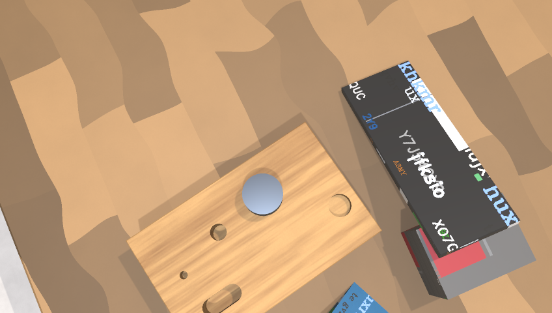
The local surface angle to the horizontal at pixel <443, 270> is 0 deg.
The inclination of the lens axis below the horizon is 80 deg.
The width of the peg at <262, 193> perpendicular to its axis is 1 in.
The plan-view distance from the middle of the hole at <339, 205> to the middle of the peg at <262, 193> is 2 in.
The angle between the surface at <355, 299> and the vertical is 65 deg.
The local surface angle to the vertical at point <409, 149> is 70 deg.
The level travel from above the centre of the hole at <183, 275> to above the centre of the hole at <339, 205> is 4 in.
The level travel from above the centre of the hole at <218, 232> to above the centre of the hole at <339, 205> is 3 in.
